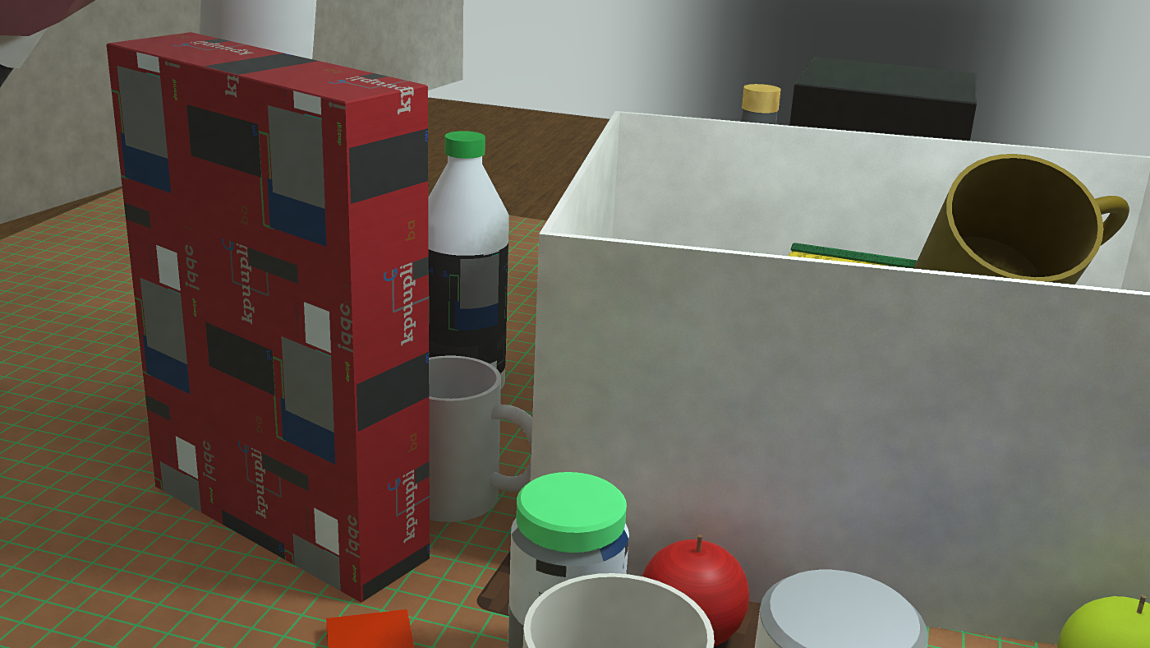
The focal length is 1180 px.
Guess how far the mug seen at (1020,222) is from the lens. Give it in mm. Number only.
730

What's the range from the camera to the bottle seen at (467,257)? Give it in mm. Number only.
891

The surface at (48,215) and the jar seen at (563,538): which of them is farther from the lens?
surface at (48,215)

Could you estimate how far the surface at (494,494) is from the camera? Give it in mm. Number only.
795

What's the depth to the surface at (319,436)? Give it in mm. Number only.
672

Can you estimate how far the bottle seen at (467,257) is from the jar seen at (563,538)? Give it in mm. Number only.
353

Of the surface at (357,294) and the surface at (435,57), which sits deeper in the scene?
surface at (435,57)

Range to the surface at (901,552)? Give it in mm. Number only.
684

